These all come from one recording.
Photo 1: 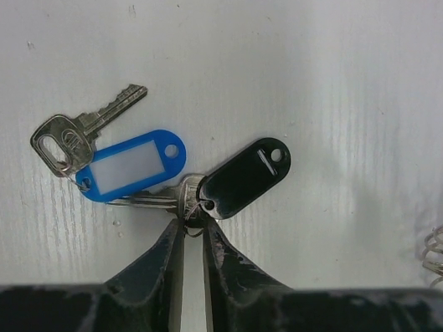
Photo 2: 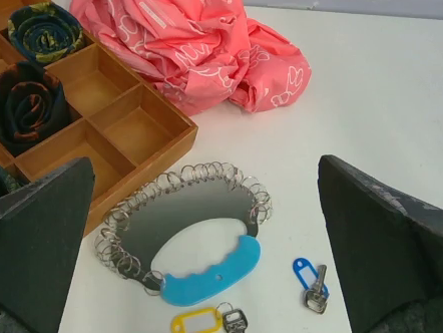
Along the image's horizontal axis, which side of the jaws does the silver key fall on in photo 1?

left

